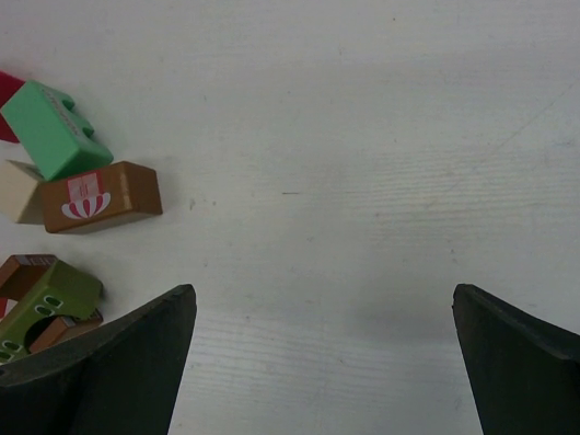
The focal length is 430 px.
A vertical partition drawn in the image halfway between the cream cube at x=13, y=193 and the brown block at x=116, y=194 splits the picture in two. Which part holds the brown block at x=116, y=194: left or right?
right
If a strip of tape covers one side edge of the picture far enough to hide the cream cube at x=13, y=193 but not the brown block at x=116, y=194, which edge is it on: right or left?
left
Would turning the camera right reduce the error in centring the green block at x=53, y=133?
no
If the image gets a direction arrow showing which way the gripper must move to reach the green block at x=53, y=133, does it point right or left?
left
